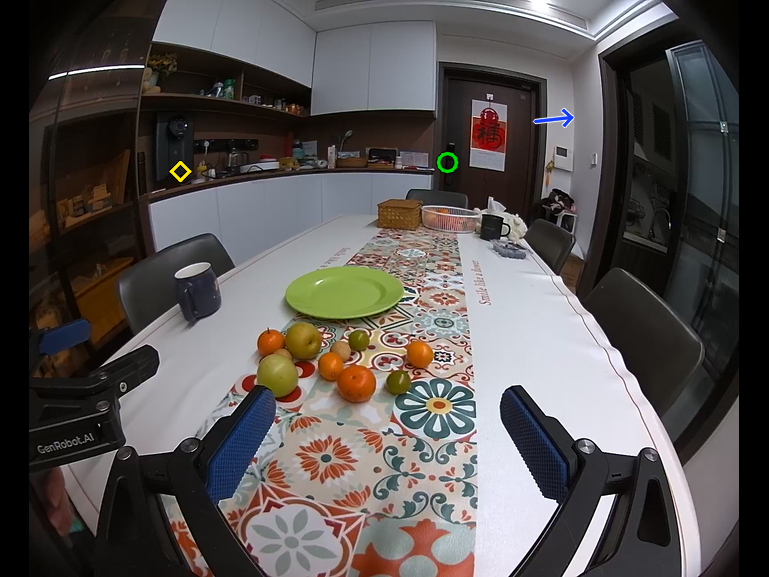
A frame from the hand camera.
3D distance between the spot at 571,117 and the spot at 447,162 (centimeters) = 132.0
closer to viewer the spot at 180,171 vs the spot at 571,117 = spot at 180,171
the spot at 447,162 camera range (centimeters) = 223.5
